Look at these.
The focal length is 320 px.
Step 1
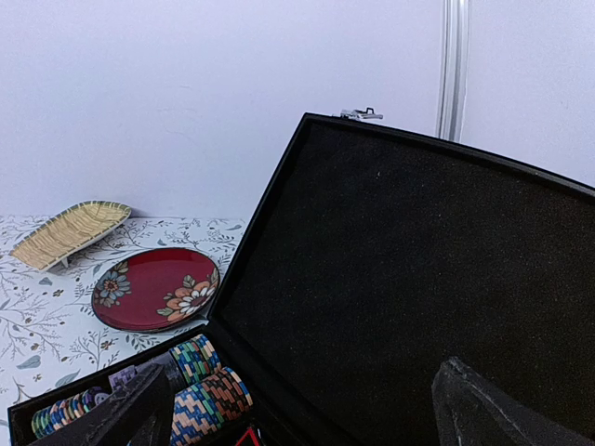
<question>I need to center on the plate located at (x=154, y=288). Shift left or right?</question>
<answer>left</answer>
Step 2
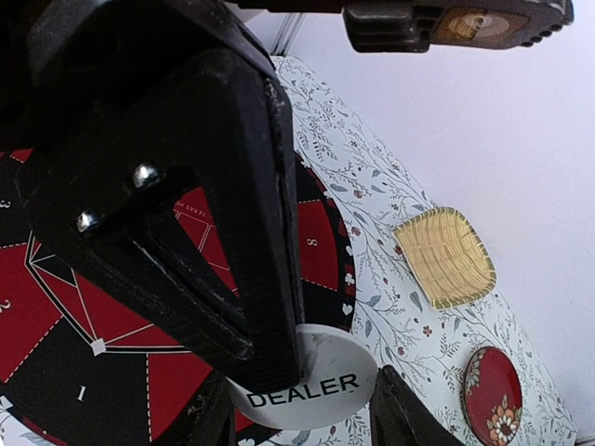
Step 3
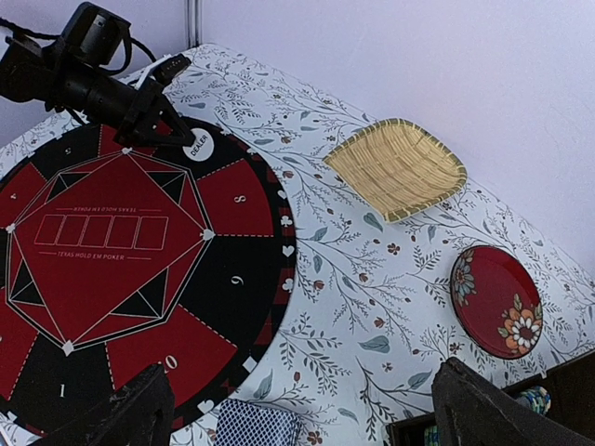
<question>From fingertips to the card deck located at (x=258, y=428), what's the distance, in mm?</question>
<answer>~177 mm</answer>
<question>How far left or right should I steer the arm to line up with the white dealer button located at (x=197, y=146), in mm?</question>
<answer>left: 146 mm</answer>
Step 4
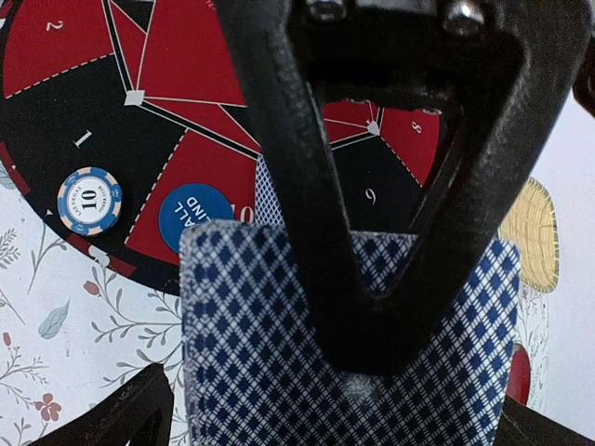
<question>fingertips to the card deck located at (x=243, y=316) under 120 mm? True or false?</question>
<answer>true</answer>
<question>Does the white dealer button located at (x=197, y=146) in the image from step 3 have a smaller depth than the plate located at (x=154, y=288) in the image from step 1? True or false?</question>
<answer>false</answer>
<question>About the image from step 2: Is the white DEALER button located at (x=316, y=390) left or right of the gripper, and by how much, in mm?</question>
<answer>right: 4 mm</answer>
